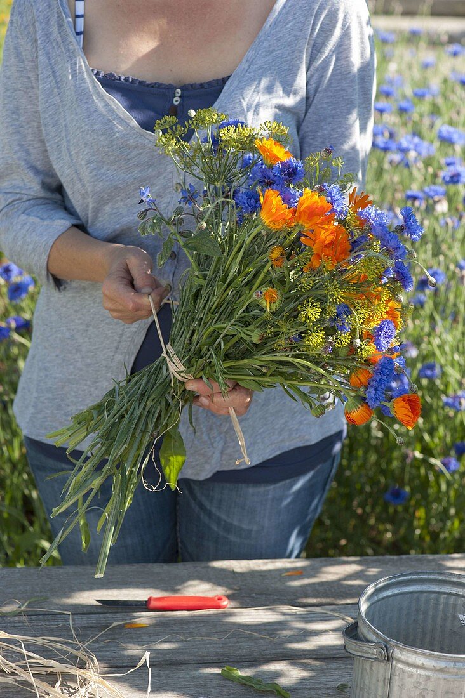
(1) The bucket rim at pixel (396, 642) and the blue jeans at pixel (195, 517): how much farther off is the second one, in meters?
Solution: 0.53 m
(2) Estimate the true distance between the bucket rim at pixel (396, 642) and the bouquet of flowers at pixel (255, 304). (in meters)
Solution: 0.39 m
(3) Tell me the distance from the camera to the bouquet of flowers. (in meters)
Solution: 1.30 m
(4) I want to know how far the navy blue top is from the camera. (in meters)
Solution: 1.55 m
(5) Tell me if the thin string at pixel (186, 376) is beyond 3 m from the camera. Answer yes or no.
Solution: No
